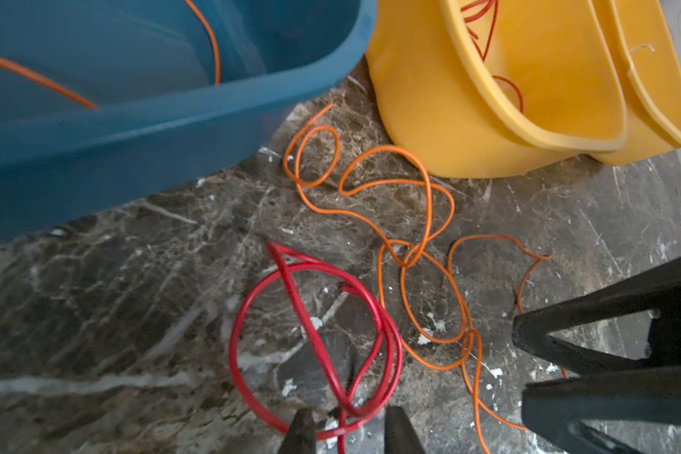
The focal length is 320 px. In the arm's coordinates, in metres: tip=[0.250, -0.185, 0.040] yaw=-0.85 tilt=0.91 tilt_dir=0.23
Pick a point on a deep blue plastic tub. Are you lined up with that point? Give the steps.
Deep blue plastic tub: at (13, 162)
Where the gripper would land if it went straight down: (300, 412)
Error right in the image ≈ -0.074 m
Error up in the image ≈ 0.045 m
Image right, in the arm's axes = (cos(yaw), sin(yaw)) = (cos(-0.85), sin(-0.85)) = (0.660, -0.751)
Image up, in the arm's axes = (-sin(yaw), cos(yaw)) = (0.751, 0.660)
Move = error right × image right + error up × image up = -0.074 × (0.660, -0.751) + 0.045 × (0.751, 0.660) = (-0.015, 0.085) m
Target = tip + move = (0.250, -0.185) + (-0.015, 0.085) = (0.235, -0.100) m
Length of the move = √((-0.015)² + 0.085²) = 0.086 m
Lined up (within 0.02 m)? 0.086 ≥ 0.02, so no
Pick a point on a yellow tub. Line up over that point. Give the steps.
Yellow tub: at (449, 114)
Where the gripper would land if it went straight down: (300, 412)
Error right in the image ≈ 0.043 m
Error up in the image ≈ 0.111 m
Image right, in the arm's axes = (cos(yaw), sin(yaw)) = (cos(-0.85), sin(-0.85)) = (0.660, -0.751)
Image up, in the arm's axes = (-sin(yaw), cos(yaw)) = (0.751, 0.660)
Move = error right × image right + error up × image up = 0.043 × (0.660, -0.751) + 0.111 × (0.751, 0.660) = (0.112, 0.041) m
Target = tip + move = (0.250, -0.185) + (0.112, 0.041) = (0.362, -0.144) m
Length of the move = √(0.112² + 0.041²) = 0.119 m
Lined up before the move (within 0.02 m)? 0.119 ≥ 0.02, so no
